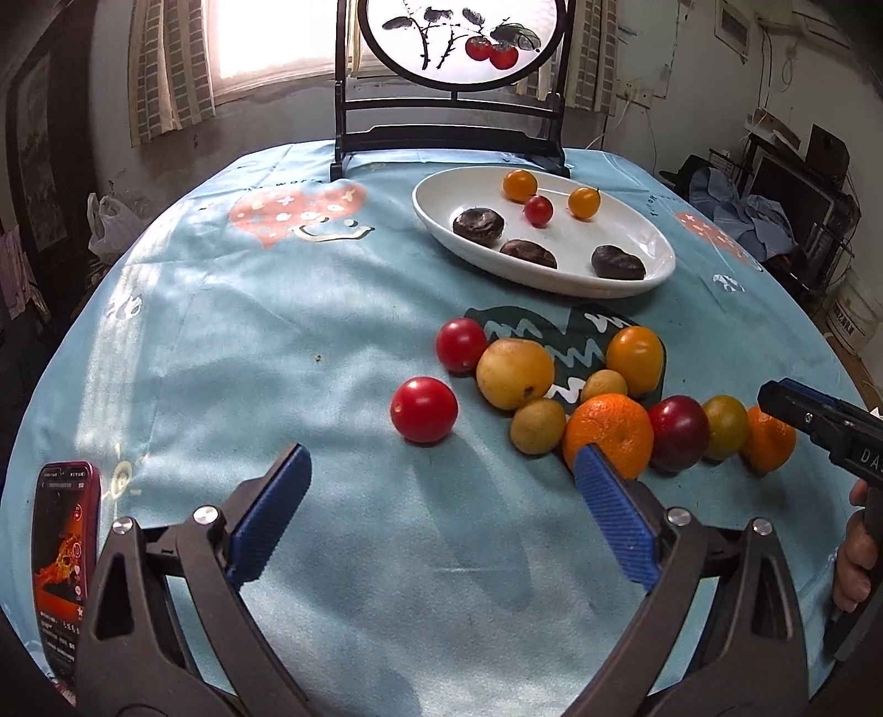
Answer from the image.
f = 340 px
Width of the red cherry tomato at (424, 404) please.
(A) 1 inch
(B) 2 inches
-> A
i need the depth for the white oval plate at (448, 192)
(A) 13 inches
(B) 19 inches
(C) 26 inches
-> A
What depth would a depth sensor at the camera report for the yellow fruit at (513, 372)?
(A) 10 inches
(B) 4 inches
(C) 16 inches
(D) 6 inches
-> D
How far back from the lens is the red cherry tomato at (424, 404)?
(A) 3 inches
(B) 6 inches
-> B
